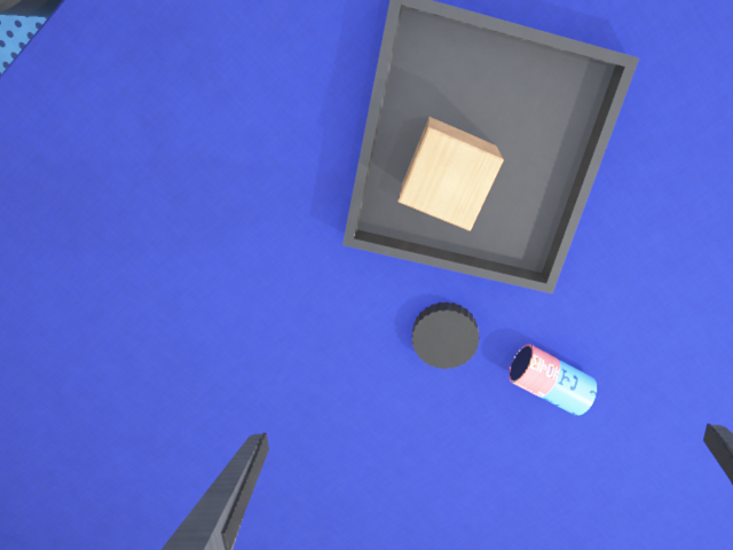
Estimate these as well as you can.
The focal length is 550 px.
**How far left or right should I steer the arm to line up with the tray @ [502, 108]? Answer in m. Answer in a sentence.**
The left-right offset of the tray @ [502, 108] with respect to the end effector is 0.038 m to the right.

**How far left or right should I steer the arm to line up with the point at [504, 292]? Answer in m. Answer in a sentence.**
The left-right offset of the point at [504, 292] with respect to the end effector is 0.046 m to the right.

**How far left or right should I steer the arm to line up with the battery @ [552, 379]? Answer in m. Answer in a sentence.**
The left-right offset of the battery @ [552, 379] with respect to the end effector is 0.082 m to the right.

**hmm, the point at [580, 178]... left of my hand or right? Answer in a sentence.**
The lateral correction needed for the point at [580, 178] is to the right.

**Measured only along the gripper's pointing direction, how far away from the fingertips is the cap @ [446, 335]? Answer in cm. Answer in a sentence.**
Projected onto the approach axis, the distance from the fingertips to the cap @ [446, 335] comes to 28.0 cm.

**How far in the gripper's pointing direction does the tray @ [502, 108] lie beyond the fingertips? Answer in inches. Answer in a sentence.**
Counting only the direction the gripper points, the tray @ [502, 108] is ahead of the jaw tips by 11.5 in.

